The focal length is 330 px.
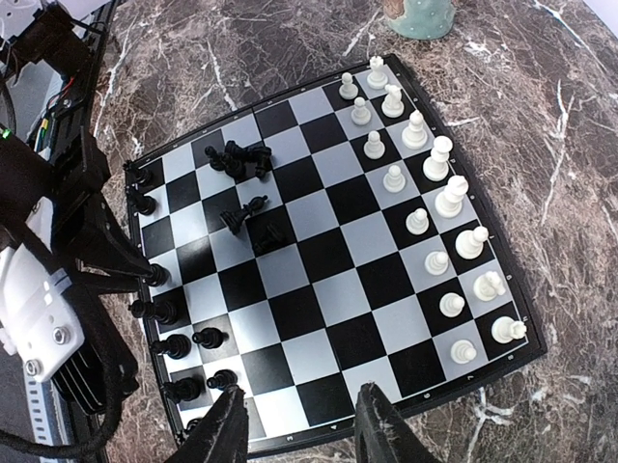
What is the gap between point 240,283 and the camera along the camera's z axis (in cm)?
23.5

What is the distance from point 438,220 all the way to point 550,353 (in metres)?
0.138

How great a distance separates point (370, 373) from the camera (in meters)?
0.200

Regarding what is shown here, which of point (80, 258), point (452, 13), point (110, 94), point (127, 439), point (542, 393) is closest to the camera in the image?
point (80, 258)

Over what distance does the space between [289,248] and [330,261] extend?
31 millimetres

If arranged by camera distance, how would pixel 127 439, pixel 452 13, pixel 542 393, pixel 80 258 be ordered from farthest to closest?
1. pixel 452 13
2. pixel 127 439
3. pixel 542 393
4. pixel 80 258

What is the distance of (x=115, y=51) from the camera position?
400 mm

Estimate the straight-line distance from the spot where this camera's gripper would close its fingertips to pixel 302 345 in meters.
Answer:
0.123

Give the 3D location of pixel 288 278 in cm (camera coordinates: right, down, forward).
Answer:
(-0.8, 3.2, 22.9)

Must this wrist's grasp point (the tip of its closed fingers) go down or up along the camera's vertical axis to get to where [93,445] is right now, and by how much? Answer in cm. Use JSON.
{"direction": "down", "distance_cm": 3.7}

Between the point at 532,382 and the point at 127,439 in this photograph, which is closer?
the point at 532,382

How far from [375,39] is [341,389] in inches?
12.74

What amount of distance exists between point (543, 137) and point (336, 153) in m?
0.191

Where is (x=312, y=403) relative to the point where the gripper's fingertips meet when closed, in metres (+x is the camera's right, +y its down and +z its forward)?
(0.008, 0.063, 0.108)

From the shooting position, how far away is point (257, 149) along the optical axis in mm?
252

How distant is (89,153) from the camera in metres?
0.142

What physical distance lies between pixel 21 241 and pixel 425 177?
0.248m

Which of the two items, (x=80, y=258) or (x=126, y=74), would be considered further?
(x=126, y=74)

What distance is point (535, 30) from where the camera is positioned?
0.869ft

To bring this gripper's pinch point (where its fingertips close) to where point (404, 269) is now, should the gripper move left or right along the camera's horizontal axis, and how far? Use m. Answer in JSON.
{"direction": "right", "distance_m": 0.070}

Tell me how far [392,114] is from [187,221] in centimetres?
18.6

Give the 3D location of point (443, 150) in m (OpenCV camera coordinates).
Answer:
(0.091, -0.051, 0.192)

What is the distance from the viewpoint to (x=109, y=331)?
115 mm

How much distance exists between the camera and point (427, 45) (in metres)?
0.284

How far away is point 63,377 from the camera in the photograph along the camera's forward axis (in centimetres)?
9.8

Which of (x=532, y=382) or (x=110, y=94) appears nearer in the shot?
(x=532, y=382)

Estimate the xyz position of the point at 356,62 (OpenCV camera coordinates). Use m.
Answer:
(0.056, -0.167, 0.293)
